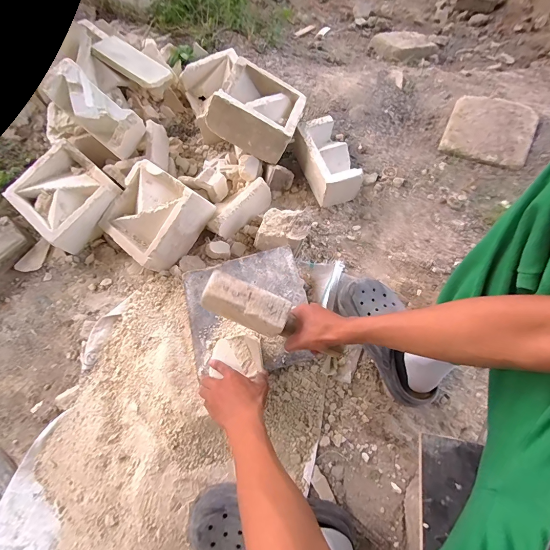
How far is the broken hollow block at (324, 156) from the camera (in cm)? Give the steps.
Edges: (309, 121), (347, 202)
Physical size ~ 23.2 cm
Apparent size = sqrt((347 - 309)**2 + (202 - 121)**2) = 89 px
Focal length ~ 310 px
Distance = focal length * physical size / apparent size = 310 * 23.2 / 89 = 80.8 cm
